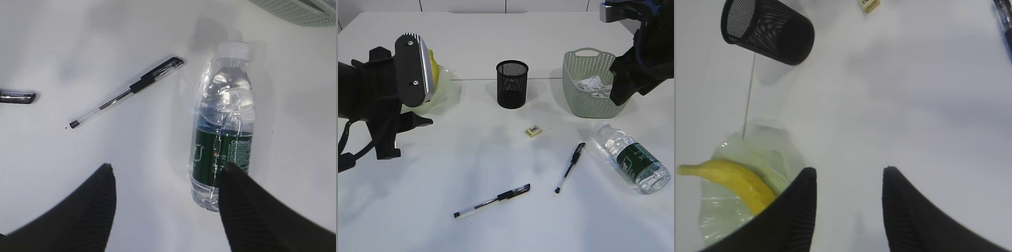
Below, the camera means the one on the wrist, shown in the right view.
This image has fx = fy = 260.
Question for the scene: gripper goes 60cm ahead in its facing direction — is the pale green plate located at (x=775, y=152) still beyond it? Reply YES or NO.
NO
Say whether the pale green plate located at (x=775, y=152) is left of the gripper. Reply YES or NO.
YES
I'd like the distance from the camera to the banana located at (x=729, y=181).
Roughly 40.6cm
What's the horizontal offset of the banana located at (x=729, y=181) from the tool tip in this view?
18.4cm left
